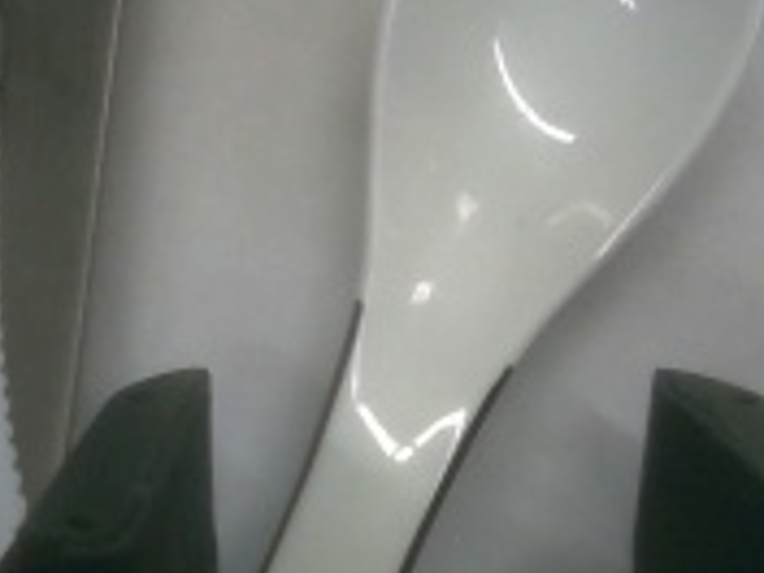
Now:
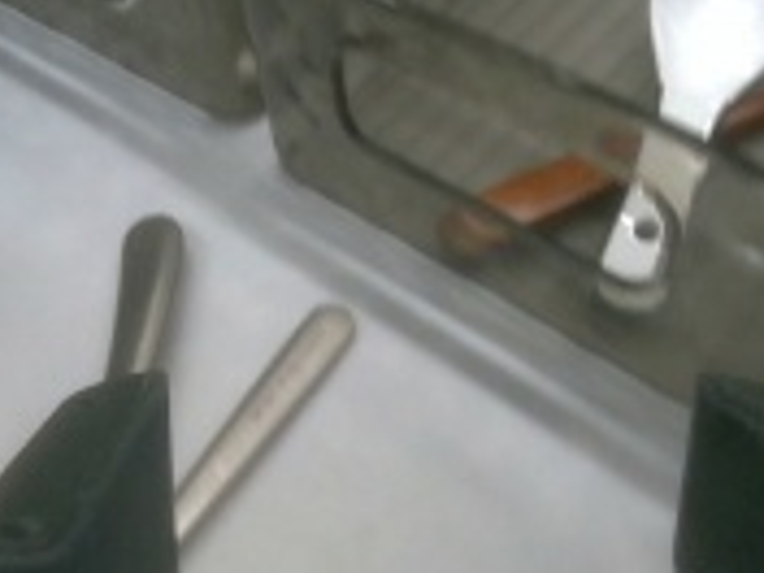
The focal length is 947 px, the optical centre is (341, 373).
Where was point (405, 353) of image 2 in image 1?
out of view
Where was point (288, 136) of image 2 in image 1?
out of view
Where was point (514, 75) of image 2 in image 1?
out of view
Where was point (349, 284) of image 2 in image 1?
out of view
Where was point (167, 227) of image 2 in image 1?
out of view
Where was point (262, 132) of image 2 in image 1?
out of view
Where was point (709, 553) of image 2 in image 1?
on the gripper
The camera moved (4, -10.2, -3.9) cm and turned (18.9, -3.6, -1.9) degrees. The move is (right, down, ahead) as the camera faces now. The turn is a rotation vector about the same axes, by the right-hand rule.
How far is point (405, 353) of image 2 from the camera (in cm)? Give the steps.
In image 1: out of view, so can't triangulate
Depth by eye ≈ 23.1 cm
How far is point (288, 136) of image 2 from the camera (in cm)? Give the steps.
In image 1: out of view, so can't triangulate
Depth by eye ≈ 24.9 cm
